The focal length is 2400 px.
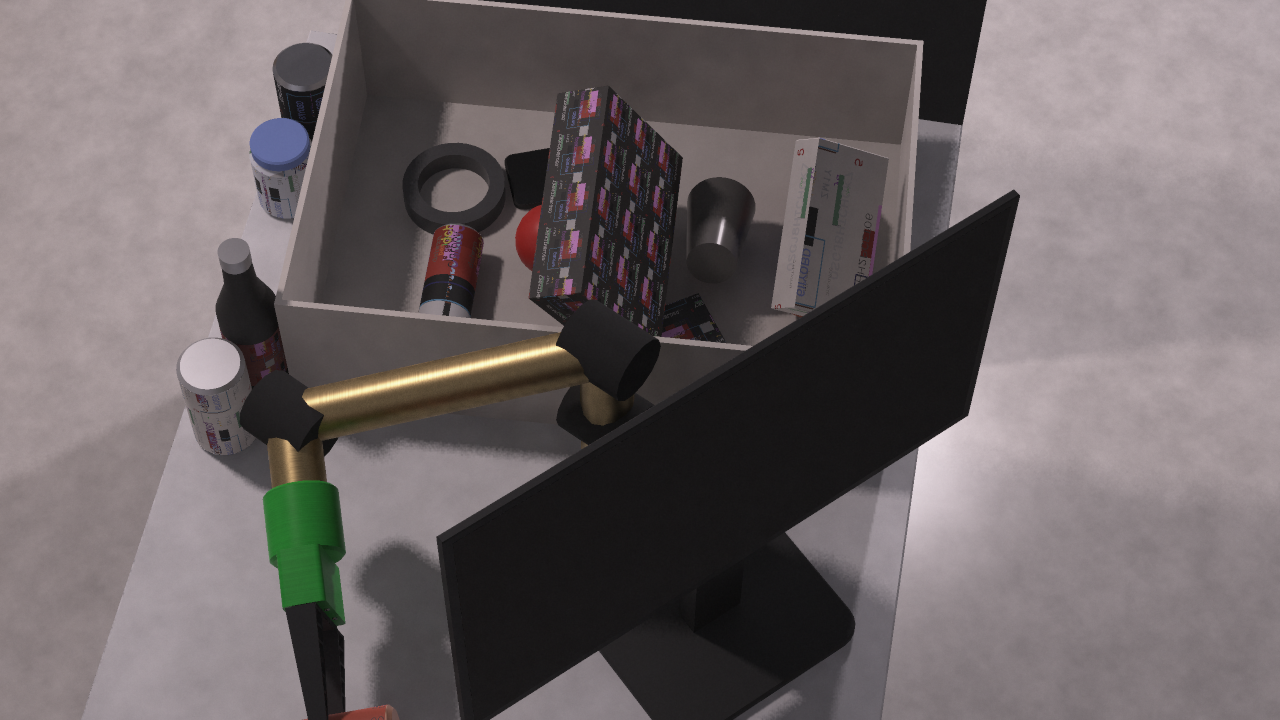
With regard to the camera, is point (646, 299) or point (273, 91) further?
point (273, 91)

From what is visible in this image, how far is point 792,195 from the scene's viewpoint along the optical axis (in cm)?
238.6

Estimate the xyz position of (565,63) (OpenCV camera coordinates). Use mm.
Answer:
(-79, -316, 2555)

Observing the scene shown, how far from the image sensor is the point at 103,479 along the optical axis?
338.1cm

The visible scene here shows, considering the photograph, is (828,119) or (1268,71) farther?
(1268,71)

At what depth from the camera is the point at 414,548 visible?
2.338m

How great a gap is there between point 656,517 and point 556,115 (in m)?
0.532

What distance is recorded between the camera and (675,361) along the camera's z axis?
229.2cm

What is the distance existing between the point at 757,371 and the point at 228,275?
595 mm

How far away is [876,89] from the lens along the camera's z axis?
99.74 inches

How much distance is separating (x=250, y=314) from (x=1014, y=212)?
0.751 m

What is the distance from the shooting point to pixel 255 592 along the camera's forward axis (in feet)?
7.582

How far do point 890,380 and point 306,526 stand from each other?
0.531m

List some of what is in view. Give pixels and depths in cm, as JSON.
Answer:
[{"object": "monitor", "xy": [721, 500], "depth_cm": 206.3}, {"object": "jar", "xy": [279, 164], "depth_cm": 246.9}]

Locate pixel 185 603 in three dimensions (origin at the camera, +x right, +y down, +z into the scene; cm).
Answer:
(-43.7, 23.4, 230.4)

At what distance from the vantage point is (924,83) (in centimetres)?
294.7

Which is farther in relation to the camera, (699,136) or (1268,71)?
(1268,71)

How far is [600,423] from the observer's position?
218.7cm
